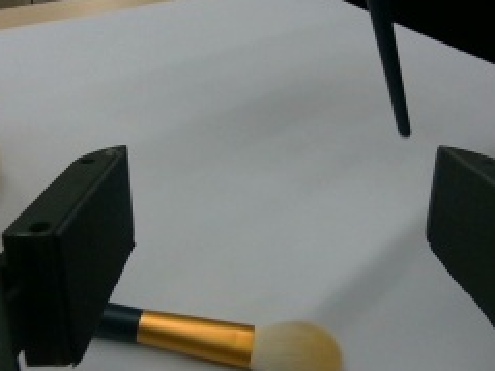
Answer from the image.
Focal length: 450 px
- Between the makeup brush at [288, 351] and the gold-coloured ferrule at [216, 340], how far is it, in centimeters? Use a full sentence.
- The segment joining the gold-coloured ferrule at [216, 340] and the makeup brush at [288, 351] has a length of 2.8 centimeters.
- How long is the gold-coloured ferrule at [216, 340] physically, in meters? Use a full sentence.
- The estimated length of the gold-coloured ferrule at [216, 340] is 0.046 meters.
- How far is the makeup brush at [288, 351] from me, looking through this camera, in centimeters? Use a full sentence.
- The makeup brush at [288, 351] is at a depth of 17.1 centimeters.
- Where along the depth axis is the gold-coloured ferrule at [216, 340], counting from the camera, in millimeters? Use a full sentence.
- The gold-coloured ferrule at [216, 340] appears at a camera distance of 176 millimeters.
